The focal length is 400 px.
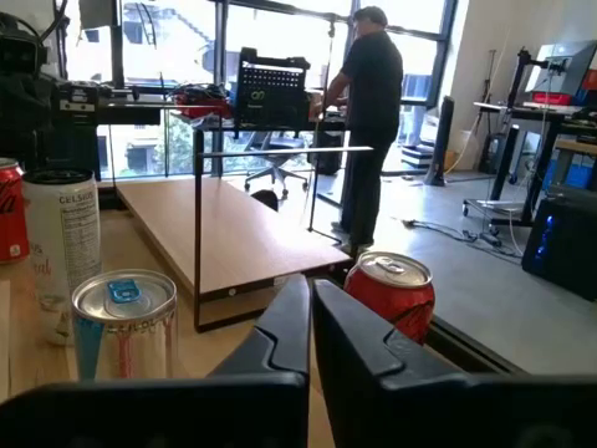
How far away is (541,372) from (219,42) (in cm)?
311.9

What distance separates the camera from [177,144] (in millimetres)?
3415

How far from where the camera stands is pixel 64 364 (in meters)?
0.337

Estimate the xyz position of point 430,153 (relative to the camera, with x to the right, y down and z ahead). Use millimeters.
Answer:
(1655, -882, 5139)

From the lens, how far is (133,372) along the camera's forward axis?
0.204 m

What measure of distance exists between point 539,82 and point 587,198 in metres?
1.147

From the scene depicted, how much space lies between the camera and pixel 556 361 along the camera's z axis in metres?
1.853

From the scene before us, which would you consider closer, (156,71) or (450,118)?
(156,71)

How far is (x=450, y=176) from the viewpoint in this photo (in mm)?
5236

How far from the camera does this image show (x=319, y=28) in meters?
3.566

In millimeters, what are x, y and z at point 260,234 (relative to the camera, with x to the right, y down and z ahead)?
(-51, 14, 538)

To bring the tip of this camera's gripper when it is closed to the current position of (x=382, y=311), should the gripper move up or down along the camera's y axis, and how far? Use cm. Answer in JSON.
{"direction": "down", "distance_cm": 4.0}

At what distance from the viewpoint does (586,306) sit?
2.363 m

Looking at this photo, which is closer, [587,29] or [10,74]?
[10,74]

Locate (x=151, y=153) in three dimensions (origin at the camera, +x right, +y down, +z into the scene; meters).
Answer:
(-1.293, -0.616, 3.478)

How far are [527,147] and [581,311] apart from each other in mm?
2167

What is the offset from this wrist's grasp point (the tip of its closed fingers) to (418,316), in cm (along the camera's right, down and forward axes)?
(7.6, 4.4, 16.9)

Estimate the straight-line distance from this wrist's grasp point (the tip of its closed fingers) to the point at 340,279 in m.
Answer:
0.399

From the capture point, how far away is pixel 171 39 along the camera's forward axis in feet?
10.312

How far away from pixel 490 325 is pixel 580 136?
1682 mm

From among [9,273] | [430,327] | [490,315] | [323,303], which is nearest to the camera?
[323,303]

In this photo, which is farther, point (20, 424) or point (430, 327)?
point (430, 327)

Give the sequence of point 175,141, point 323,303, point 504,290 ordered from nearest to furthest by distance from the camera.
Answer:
point 323,303, point 504,290, point 175,141

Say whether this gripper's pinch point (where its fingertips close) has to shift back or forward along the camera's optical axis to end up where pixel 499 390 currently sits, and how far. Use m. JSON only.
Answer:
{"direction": "back", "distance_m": 0.073}

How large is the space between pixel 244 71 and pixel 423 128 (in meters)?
3.601

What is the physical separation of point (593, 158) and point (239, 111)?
2.314 meters

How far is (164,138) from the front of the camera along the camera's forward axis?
3.168m
